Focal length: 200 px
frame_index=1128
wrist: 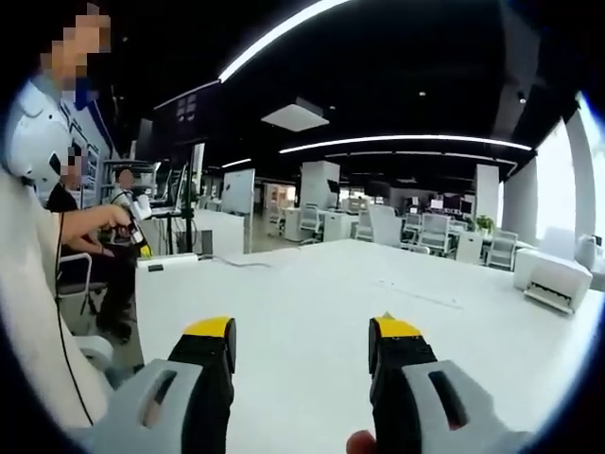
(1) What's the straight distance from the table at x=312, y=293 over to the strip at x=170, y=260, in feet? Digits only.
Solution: 1.5
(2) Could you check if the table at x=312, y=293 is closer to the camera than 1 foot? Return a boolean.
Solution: False
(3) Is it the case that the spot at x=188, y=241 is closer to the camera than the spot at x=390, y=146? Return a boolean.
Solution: True
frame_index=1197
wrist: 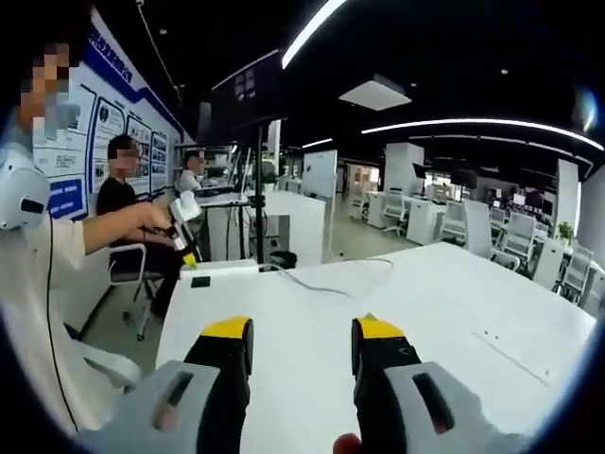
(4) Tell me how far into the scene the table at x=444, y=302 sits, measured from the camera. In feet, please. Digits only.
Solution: 1.3
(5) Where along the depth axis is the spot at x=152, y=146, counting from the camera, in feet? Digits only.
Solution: 8.2
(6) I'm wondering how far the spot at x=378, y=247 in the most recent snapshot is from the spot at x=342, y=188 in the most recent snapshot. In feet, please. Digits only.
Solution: 7.9
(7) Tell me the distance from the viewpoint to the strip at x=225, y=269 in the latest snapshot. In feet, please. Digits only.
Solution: 1.7
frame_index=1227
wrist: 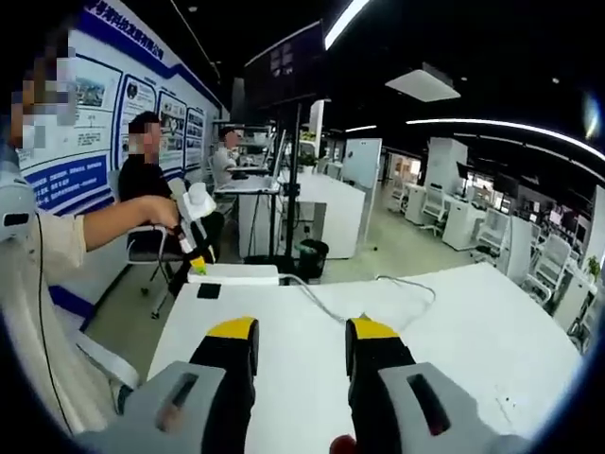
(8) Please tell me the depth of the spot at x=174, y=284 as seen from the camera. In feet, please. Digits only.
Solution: 3.5
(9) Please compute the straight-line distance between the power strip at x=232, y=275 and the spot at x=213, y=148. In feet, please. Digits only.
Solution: 16.2
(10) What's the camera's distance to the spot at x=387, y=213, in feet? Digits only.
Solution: 14.0
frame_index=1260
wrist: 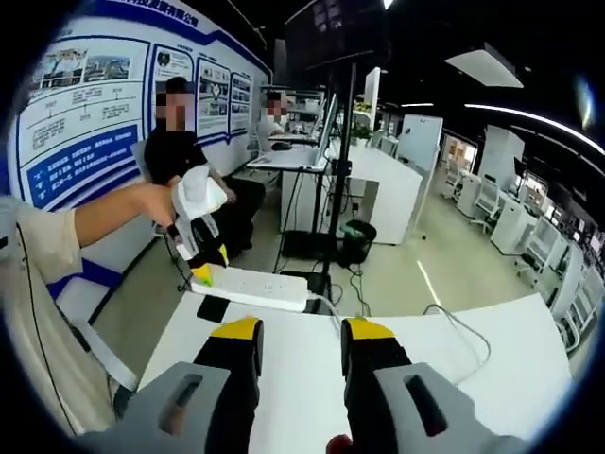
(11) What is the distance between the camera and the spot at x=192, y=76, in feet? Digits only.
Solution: 4.8
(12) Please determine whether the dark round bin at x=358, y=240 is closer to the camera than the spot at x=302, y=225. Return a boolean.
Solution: True
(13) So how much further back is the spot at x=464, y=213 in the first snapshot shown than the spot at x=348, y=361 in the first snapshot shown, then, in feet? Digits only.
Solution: 12.7
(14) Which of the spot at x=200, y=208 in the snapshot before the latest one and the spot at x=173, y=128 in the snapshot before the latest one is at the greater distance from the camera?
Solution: spot at x=173, y=128 in the snapshot before the latest one
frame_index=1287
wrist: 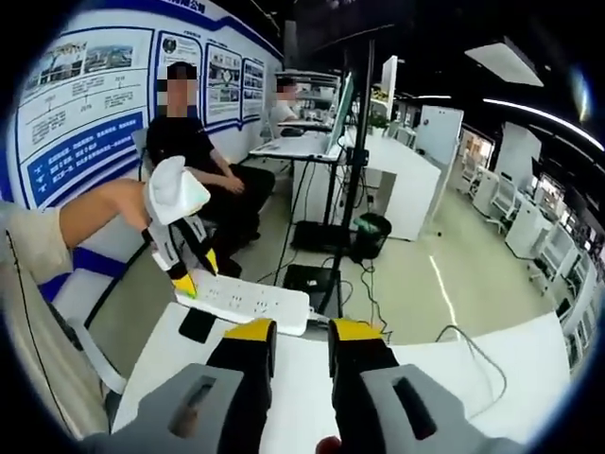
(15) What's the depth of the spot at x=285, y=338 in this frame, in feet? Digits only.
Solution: 0.8
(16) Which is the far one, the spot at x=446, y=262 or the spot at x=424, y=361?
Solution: spot at x=446, y=262
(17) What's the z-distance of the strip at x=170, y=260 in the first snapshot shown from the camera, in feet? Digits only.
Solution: 1.8
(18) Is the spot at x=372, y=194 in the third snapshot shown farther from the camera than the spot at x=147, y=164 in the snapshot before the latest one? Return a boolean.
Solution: True
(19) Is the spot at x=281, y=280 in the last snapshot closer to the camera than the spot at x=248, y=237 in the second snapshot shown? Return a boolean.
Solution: True
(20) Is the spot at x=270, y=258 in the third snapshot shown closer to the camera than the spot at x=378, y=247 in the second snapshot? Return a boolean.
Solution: True
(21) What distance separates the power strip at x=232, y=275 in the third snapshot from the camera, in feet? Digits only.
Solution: 1.5
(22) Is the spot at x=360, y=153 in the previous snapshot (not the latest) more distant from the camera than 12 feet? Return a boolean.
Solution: False
